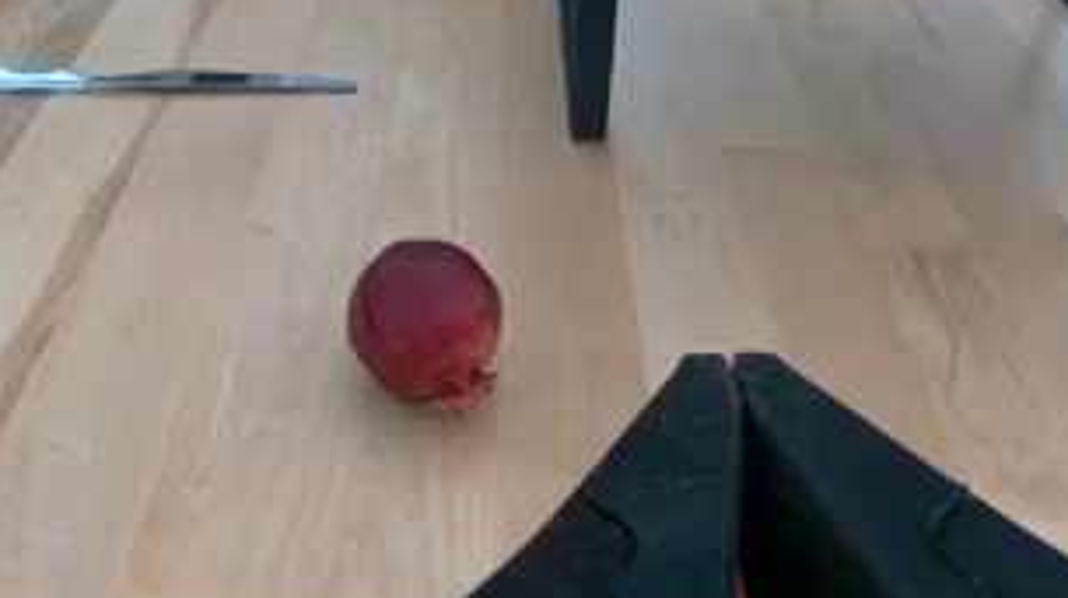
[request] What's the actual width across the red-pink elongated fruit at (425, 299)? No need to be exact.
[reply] 5 cm
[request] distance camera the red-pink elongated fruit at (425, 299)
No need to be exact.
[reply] 33 cm
